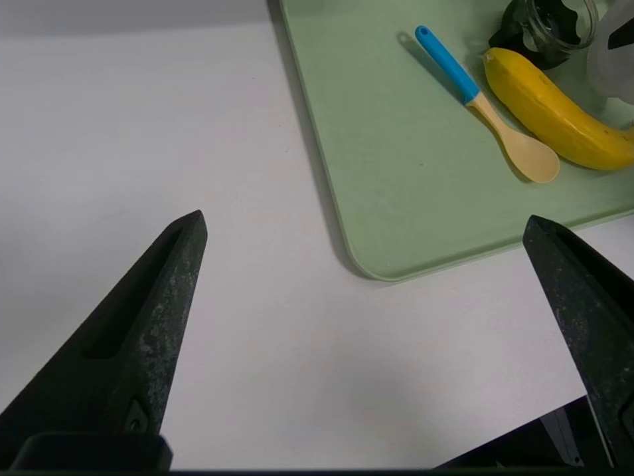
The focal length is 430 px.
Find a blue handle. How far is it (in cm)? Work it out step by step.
Pixel: (430, 44)
Edges: (420, 26), (473, 98)
Size in the image = sqrt((473 - 420)^2 + (98 - 26)^2) = 89 px
True size ≈ 7.5 cm
Depth = focal length * true size / size in the image = 430 * 7.5 / 89 = 36.2 cm
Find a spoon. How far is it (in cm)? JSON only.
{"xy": [531, 155], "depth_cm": 38.5}
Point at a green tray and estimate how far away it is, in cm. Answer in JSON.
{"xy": [436, 205], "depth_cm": 35.4}
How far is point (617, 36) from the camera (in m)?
0.36
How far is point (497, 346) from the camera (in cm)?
35.0
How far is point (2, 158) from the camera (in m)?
0.27
